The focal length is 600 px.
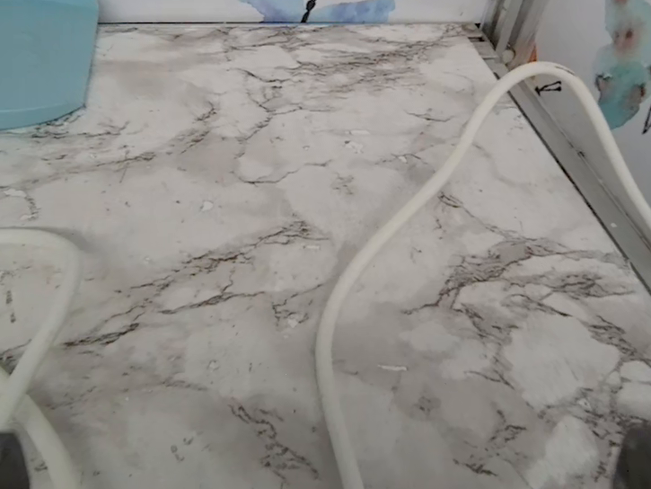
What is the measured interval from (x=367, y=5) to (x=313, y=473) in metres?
0.349

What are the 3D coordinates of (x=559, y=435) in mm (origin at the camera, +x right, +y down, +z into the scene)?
(99, 73, 279)

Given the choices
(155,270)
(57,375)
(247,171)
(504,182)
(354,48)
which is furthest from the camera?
(354,48)

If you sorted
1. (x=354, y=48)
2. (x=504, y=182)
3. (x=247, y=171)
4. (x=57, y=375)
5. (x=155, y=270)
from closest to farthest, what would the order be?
(x=57, y=375) → (x=155, y=270) → (x=247, y=171) → (x=504, y=182) → (x=354, y=48)

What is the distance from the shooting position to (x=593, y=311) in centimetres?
32.4

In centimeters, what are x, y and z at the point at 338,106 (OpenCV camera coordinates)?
(0.8, -8.8, 39.7)

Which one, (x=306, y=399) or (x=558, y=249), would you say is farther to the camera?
(x=558, y=249)

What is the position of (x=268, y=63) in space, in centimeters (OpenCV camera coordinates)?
(-4.1, -12.2, 41.7)

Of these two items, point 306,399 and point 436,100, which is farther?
point 436,100

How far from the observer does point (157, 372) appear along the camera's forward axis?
0.864 feet

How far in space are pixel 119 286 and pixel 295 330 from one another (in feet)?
0.275

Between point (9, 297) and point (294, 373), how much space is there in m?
0.130

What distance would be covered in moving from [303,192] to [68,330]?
0.138m

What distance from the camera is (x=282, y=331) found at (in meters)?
0.286

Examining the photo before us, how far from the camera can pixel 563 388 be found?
29.4cm

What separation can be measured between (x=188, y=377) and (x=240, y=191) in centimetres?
10.6

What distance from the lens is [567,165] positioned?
0.398 metres

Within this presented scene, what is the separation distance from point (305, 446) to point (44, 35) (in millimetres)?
289

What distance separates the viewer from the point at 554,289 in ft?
1.079

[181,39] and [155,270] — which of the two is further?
[181,39]

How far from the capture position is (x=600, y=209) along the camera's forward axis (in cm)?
37.7

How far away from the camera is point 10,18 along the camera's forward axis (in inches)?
14.78

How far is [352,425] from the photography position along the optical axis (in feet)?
0.873
